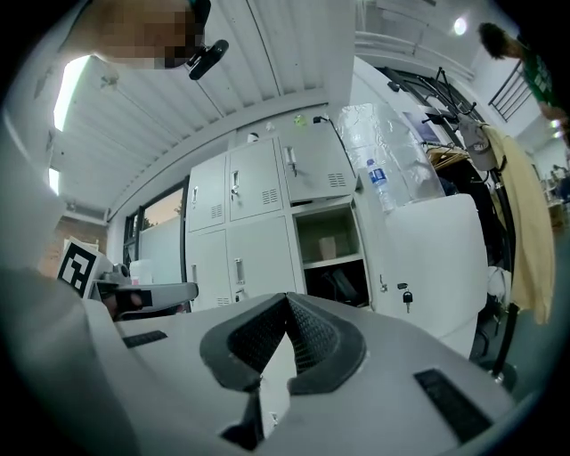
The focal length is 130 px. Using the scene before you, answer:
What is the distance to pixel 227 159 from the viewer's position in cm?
68.4

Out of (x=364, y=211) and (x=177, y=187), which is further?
(x=177, y=187)

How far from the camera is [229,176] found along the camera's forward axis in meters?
0.65

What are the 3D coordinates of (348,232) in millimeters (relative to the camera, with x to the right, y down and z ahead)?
(383, 30, 776)

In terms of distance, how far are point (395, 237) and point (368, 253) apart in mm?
111

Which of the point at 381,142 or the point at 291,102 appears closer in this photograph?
the point at 381,142

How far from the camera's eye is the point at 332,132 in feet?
1.88

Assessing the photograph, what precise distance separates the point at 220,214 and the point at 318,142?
1.896ft

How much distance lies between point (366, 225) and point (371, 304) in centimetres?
30.5

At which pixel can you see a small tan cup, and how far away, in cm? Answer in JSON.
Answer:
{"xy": [329, 248], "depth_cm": 56.6}

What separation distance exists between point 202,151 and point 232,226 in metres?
1.47

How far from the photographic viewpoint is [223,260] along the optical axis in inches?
22.33

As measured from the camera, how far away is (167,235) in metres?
1.64

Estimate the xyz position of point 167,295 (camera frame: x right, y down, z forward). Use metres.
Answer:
(-0.143, 0.083, 0.122)

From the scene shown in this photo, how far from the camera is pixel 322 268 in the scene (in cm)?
54.3

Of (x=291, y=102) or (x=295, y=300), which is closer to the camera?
(x=295, y=300)

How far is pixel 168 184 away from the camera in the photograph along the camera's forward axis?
1787mm

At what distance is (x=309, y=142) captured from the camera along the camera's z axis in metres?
0.56
